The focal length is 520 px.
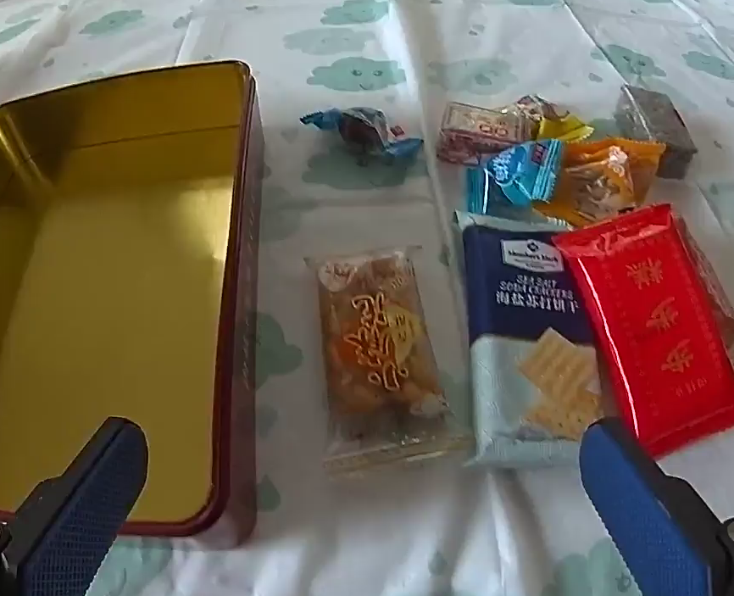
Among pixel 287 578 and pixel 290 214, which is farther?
pixel 290 214

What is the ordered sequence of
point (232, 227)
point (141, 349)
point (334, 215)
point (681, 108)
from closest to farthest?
point (232, 227) < point (141, 349) < point (334, 215) < point (681, 108)

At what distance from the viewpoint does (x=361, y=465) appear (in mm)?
192

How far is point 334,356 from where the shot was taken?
0.668 feet

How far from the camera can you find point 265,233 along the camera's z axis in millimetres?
259

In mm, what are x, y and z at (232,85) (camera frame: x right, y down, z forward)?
(-76, -120, 272)

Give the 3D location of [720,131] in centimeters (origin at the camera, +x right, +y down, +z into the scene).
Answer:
(27.0, -12.3, 31.7)

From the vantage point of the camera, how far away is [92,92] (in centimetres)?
26.2

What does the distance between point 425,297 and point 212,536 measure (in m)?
0.139

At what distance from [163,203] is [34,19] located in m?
0.394

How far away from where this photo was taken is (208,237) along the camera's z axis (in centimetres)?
25.8

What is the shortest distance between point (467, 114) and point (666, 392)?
0.179m

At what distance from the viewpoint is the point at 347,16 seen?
38.7 centimetres

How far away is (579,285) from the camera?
22.0cm

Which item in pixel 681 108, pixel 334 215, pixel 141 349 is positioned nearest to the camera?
pixel 141 349

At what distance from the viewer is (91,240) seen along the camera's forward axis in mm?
258

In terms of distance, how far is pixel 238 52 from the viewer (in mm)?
359

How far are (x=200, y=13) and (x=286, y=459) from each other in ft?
1.279

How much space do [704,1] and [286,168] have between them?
1.901ft

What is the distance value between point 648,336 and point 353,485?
0.136 meters

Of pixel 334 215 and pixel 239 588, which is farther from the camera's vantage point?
pixel 334 215

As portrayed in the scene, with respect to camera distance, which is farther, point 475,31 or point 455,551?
point 475,31

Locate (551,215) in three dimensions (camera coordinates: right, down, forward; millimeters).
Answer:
(93, -41, 249)
